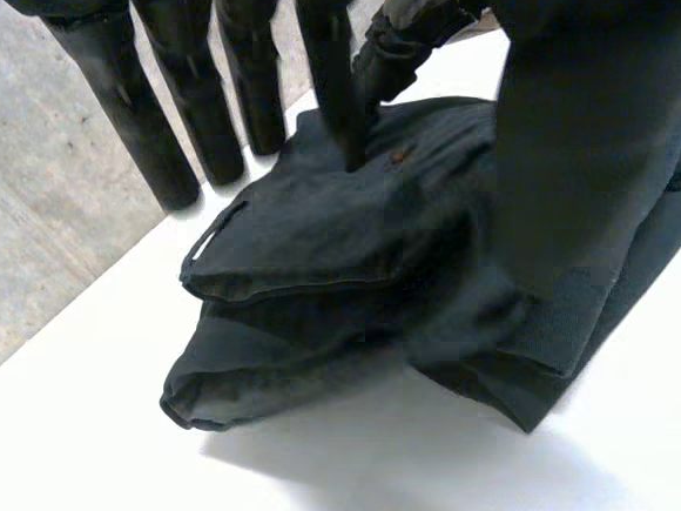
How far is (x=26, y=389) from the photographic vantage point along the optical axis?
0.430 metres

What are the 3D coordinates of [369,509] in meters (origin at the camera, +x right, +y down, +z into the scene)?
(0.011, 0.099, 0.179)

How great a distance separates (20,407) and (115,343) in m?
0.107

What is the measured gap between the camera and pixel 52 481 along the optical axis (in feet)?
0.935

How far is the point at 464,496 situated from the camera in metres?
0.173

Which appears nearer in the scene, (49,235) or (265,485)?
(265,485)

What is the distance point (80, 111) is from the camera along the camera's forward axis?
23.33 inches

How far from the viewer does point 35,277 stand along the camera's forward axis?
565mm

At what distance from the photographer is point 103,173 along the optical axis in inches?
24.23

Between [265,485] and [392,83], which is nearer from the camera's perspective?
[265,485]

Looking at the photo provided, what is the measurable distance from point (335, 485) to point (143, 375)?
19.7cm

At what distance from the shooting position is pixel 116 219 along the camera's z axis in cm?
62.9

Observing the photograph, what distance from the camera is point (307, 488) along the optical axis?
195 mm

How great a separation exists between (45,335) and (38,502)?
1.034ft

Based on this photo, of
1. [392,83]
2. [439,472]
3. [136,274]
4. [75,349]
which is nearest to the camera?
[439,472]

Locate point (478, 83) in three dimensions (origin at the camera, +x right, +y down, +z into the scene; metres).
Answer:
(0.129, -0.161, 0.432)

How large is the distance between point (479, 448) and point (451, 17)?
194 millimetres

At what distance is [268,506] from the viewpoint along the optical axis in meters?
0.194

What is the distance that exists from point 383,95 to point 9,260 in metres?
0.520

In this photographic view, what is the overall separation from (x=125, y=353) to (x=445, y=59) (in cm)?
46.3

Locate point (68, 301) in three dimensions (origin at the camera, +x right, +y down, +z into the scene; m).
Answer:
(-0.356, 0.060, 0.592)

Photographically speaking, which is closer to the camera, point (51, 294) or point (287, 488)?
point (287, 488)

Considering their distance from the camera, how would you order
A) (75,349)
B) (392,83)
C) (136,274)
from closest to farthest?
(392,83) < (75,349) < (136,274)
